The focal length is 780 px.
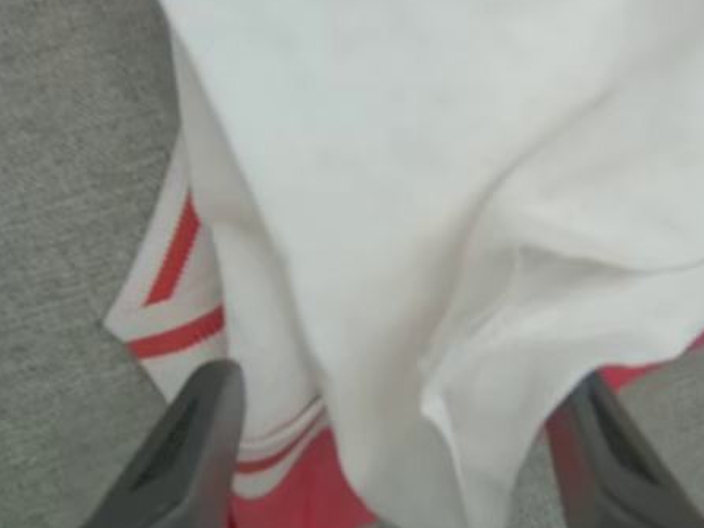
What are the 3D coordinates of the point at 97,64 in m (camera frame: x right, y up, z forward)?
(-0.039, 0.031, 0.122)

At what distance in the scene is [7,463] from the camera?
0.381ft

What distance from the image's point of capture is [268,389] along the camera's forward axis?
0.405 ft

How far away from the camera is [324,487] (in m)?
0.131

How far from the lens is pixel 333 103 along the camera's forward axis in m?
0.126

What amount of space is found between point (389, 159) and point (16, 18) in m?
0.060

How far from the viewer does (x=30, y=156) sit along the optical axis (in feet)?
0.390

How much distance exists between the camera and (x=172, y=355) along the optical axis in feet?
0.406

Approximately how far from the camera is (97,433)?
12.0cm

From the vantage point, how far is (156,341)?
0.123 meters

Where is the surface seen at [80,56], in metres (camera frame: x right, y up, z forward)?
(-0.041, 0.032, 0.122)

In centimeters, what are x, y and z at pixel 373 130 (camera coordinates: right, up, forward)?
(0.4, 2.1, 12.7)

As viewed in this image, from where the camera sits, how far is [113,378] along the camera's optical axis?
0.397 ft
